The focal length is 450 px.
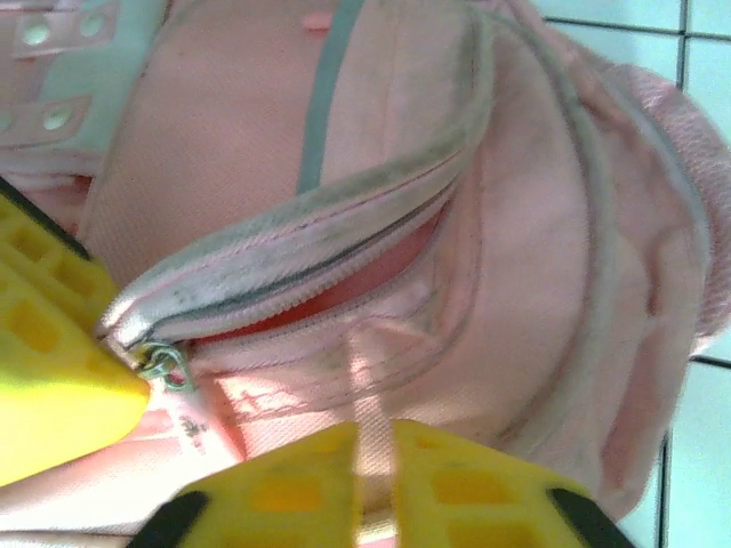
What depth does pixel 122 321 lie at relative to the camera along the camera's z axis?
96mm

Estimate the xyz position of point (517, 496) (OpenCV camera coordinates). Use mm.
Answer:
(21, 30, 61)

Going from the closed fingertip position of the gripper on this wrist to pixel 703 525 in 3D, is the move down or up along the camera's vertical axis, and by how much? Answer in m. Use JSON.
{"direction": "down", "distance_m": 0.077}

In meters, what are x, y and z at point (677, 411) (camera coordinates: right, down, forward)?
(0.151, 0.064, 0.216)

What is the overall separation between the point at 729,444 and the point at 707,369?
0.114 ft

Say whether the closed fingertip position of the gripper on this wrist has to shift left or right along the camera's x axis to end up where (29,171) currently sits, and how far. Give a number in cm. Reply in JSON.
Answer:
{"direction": "left", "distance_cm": 12.8}

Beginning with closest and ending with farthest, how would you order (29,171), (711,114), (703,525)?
(29,171), (703,525), (711,114)

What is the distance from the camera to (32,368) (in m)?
0.080

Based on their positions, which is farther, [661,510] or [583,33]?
[583,33]

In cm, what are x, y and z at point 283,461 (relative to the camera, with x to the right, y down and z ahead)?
(-1.3, 2.9, 7.2)

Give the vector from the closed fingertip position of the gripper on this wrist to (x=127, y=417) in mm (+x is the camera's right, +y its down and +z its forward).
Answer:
(-57, -3, 10)

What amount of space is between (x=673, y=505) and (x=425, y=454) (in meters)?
0.200

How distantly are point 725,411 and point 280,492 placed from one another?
237 millimetres

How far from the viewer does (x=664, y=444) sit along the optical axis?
0.212m

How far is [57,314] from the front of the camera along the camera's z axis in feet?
0.295

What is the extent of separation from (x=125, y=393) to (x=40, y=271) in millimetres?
32

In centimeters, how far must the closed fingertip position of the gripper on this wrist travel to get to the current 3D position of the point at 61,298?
7.4

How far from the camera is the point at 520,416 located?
153 mm

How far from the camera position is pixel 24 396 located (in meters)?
0.079

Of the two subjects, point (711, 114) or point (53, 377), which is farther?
point (711, 114)

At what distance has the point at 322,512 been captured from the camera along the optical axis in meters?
0.062

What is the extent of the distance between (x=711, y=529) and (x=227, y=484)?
0.236 meters

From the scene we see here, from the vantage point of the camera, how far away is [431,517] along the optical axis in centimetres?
5.8

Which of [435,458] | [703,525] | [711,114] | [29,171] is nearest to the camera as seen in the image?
[435,458]

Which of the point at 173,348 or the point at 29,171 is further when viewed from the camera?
the point at 29,171

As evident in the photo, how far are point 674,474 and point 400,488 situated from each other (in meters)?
0.209

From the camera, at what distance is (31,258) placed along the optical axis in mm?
100
